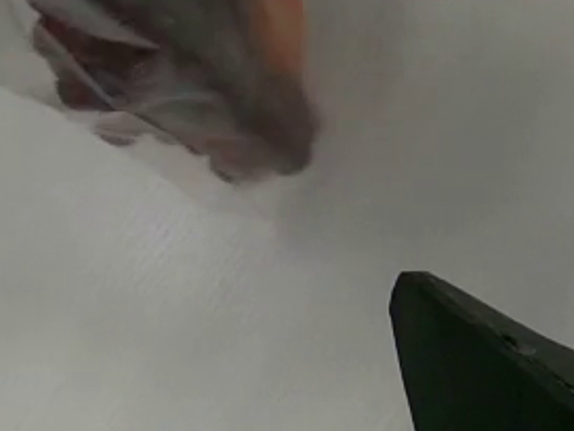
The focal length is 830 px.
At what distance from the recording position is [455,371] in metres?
0.126

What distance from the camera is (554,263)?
34.3 cm

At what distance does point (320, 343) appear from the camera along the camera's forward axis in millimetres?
366

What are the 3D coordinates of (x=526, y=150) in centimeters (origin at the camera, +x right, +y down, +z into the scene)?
(9.8, -2.7, 35.7)

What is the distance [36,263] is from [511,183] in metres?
0.237

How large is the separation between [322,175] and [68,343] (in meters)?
0.152

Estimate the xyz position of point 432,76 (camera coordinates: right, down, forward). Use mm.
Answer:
(64, -62, 378)

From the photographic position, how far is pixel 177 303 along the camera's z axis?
39.3 cm

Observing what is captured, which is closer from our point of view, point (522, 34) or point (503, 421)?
point (503, 421)

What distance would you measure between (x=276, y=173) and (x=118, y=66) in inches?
5.15

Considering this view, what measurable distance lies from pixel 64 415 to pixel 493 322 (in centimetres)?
32.0

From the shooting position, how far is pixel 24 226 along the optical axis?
433 mm

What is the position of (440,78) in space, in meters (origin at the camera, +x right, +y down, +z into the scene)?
(0.067, -0.061, 0.376)

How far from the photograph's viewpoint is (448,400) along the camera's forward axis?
0.425 feet

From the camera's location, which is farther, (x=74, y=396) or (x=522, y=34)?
(x=74, y=396)

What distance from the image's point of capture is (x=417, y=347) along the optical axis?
144 millimetres

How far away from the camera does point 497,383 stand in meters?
0.111

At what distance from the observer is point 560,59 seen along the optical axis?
36.1 centimetres

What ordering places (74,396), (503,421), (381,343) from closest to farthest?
(503,421), (381,343), (74,396)

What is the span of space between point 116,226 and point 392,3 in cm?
17.3

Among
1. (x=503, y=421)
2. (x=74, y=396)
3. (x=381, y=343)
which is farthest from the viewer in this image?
(x=74, y=396)

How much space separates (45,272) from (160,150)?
0.089m
